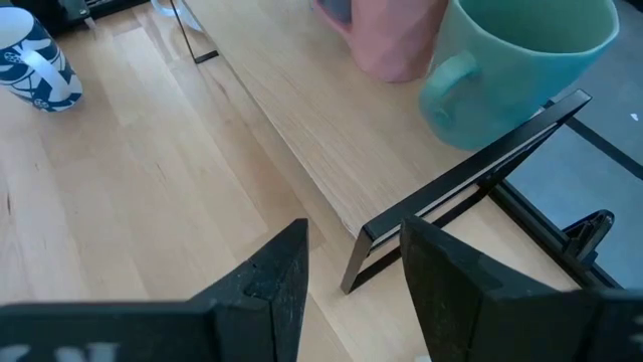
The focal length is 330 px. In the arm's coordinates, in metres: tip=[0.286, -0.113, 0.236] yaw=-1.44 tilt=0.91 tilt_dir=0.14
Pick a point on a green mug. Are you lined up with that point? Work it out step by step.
Green mug: pixel (507, 64)
Going straight down, the gripper lands at: (336, 333)
Gap right in the picture ≈ 0.090 m
Gap up in the picture ≈ 0.103 m
Picture right, in the arm's axes = (cos(yaw), sin(yaw)) = (cos(-1.44), sin(-1.44)) = (0.130, -0.991)
Picture up, in the arm's axes = (-sin(yaw), cos(yaw)) = (0.991, 0.130)
Move = gap right × picture right + gap up × picture up = 0.090 × (0.130, -0.991) + 0.103 × (0.991, 0.130) = (0.114, -0.076) m
New position = tip + move = (0.286, -0.113) + (0.114, -0.076) = (0.400, -0.189) m
Length of the move = √(0.114² + (-0.076)²) = 0.137 m
Lined up (within 0.02 m)? 0.137 ≥ 0.02, so no
